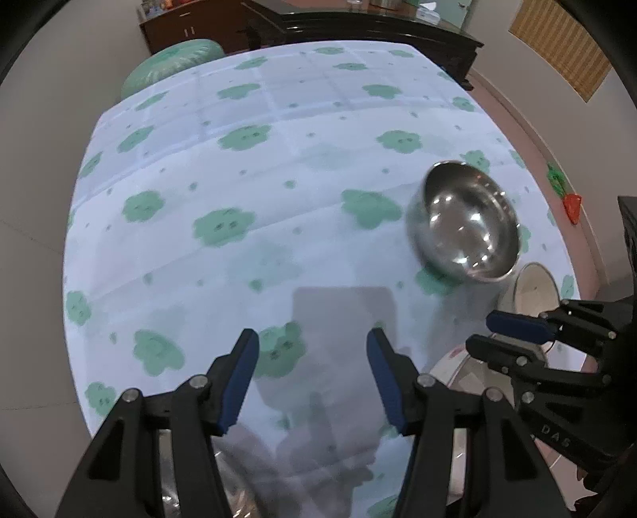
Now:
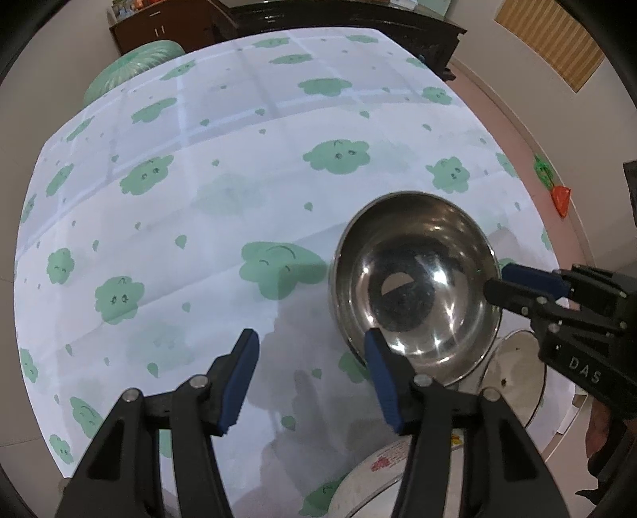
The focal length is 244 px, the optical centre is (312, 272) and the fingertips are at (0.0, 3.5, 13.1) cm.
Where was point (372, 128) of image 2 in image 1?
[420, 125]
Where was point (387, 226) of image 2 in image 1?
[444, 182]
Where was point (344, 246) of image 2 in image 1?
[425, 190]
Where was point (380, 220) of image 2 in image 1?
[439, 178]
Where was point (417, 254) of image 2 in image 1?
[463, 201]
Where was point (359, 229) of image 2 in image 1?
[431, 178]
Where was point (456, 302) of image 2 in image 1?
[490, 235]
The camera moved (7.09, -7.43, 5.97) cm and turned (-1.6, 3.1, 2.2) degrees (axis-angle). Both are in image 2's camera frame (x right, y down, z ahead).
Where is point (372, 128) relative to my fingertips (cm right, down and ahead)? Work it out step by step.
Match in image 1: (420, 125)
Lens distortion: too large to triangulate
Depth by eye ≈ 23.2 cm
Right of the camera ≈ 6.7 cm
Down from the camera ≈ -16.1 cm
Offset = (right, down, depth) - fingertips = (6.7, -16.1, 23.2) - (0.0, 3.5, 13.1) = (6.7, -19.6, 10.1) cm
Would closing now pinch that exact spot? no
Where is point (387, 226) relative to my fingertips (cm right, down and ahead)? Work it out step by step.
Match in image 1: (444, 182)
Lens distortion: too large to triangulate
Depth by eye ≈ 15.7 cm
Right of the camera ≈ 5.1 cm
Down from the camera ≈ -3.1 cm
Offset = (right, down, depth) - fingertips = (5.1, -3.1, 15.7) - (0.0, 3.5, 13.1) = (5.1, -6.6, 2.6) cm
Would closing now pinch that exact spot? no
